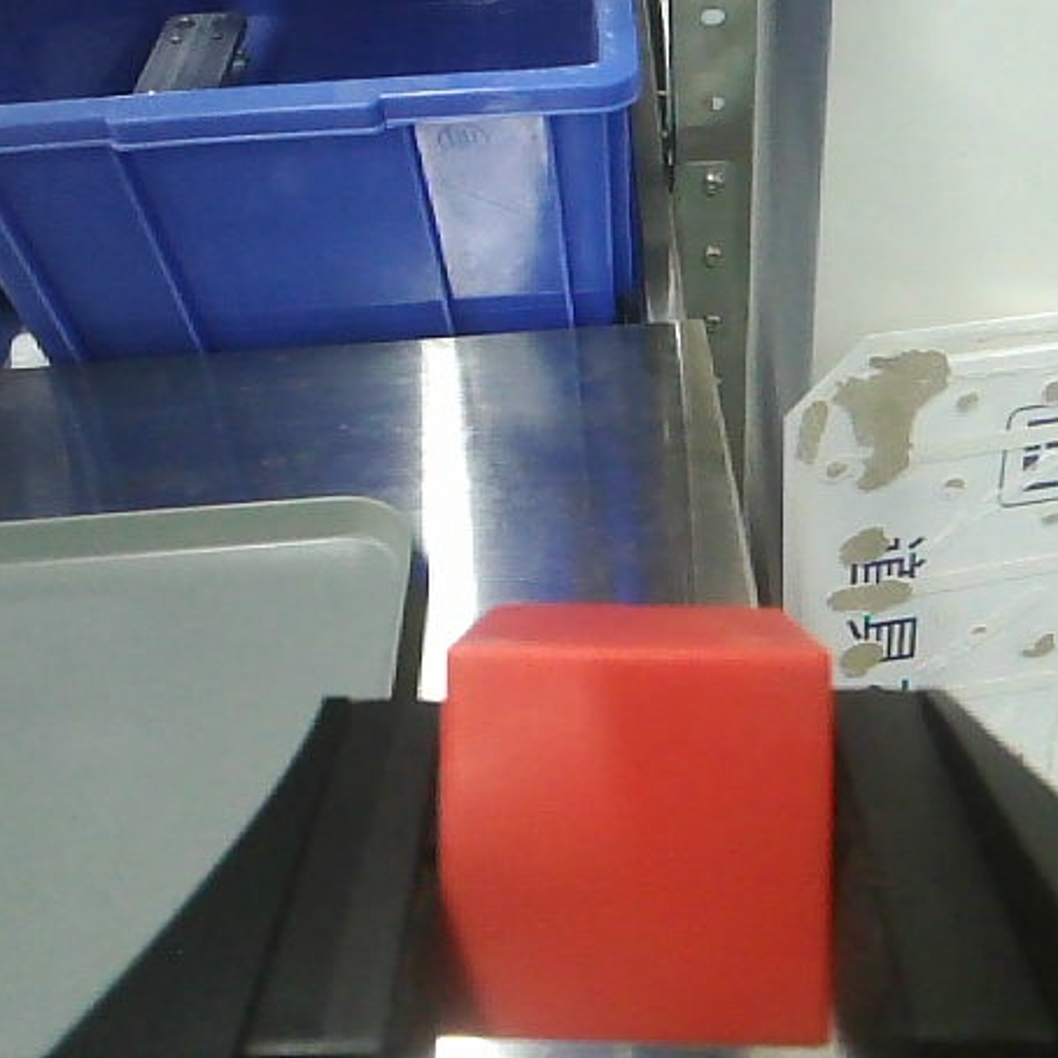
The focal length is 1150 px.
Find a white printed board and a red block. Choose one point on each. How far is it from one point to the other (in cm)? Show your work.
White printed board: at (982, 502), depth: about 97.4 cm
Red block: at (637, 814), depth: about 9.5 cm
Offset across the image: about 29.3 cm
Depth offset = 97.4 - 9.5 = 87.9 cm
Total distance = sqrt(offset across the image^2 + depth offset^2) = sqrt(29.3^2 + 87.9^2) = 92.7 cm
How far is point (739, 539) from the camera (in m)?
0.481
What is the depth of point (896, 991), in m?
0.079
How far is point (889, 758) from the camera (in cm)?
9.9
